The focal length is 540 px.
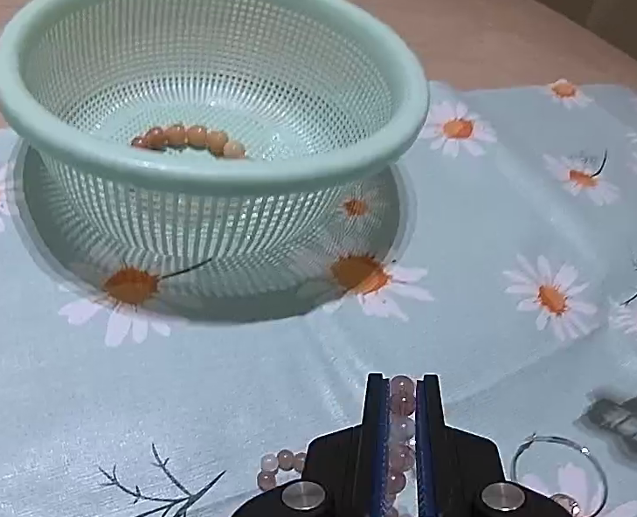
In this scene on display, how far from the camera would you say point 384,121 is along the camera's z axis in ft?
0.852

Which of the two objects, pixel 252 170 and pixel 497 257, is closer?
pixel 252 170

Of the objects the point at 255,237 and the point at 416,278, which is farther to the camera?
the point at 416,278

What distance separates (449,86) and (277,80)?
0.475ft

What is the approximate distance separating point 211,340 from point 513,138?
0.877 ft

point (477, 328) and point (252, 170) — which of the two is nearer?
point (252, 170)

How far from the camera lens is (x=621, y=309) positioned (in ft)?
0.870

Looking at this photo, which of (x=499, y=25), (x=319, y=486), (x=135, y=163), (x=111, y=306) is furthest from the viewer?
(x=499, y=25)

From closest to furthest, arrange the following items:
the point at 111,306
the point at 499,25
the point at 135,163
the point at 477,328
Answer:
1. the point at 135,163
2. the point at 111,306
3. the point at 477,328
4. the point at 499,25

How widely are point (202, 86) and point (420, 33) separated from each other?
0.274 meters

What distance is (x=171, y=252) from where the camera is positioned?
0.732 feet

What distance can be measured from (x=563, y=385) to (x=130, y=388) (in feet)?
0.608

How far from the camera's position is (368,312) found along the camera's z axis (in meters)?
0.235

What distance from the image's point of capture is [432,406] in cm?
10.7

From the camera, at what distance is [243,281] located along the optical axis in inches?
9.23

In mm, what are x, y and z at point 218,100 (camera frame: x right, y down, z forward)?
(-65, -99, 327)

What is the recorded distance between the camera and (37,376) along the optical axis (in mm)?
178

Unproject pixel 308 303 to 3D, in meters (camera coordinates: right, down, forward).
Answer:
(-0.005, 0.019, 0.232)

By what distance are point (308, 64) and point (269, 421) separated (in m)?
0.219

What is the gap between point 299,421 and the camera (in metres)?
0.192

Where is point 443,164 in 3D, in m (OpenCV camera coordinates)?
(0.078, -0.059, 0.329)

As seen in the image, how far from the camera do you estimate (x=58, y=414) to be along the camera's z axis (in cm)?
17.1

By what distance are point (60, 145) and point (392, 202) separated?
18.5 cm
